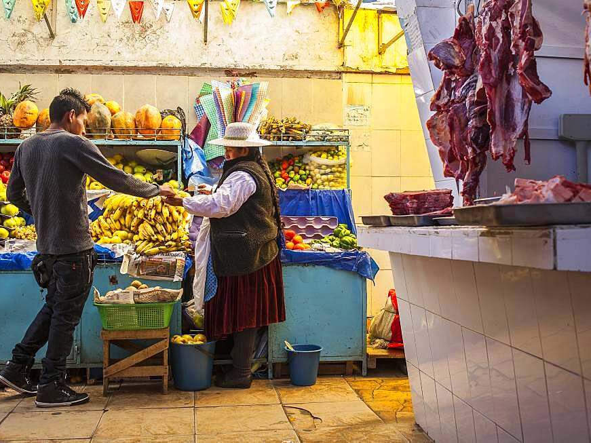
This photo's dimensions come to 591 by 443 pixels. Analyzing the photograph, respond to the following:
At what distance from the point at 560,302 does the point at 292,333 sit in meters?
3.61

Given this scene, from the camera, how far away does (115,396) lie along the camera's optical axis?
5.05m

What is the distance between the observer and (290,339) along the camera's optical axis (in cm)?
564

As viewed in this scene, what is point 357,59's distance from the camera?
7.22 metres

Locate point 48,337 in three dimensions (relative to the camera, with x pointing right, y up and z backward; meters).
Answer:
(-1.86, -0.87, -4.88)

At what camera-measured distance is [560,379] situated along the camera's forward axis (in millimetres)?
2325

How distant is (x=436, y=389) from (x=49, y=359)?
2.75 metres

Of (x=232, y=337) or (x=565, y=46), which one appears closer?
(x=565, y=46)

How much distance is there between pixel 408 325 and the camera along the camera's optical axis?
4.13 m

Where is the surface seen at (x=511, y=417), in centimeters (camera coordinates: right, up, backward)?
(92, -83, -276)

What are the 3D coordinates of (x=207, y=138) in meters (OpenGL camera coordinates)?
(-0.92, 0.86, -6.77)

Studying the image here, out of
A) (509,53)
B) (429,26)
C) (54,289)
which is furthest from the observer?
(54,289)

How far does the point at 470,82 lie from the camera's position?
10.1 feet

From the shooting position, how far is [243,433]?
164 inches

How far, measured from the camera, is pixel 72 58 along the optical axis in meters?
6.88

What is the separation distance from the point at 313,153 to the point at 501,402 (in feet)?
14.2

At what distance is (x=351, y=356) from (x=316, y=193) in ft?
5.51

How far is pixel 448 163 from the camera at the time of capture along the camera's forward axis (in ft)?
11.0

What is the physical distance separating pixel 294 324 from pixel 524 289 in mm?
3340

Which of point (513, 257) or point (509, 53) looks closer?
point (513, 257)

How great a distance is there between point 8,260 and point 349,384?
302 centimetres

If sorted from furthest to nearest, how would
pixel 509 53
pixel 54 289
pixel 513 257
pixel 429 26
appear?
pixel 54 289 > pixel 429 26 > pixel 509 53 > pixel 513 257
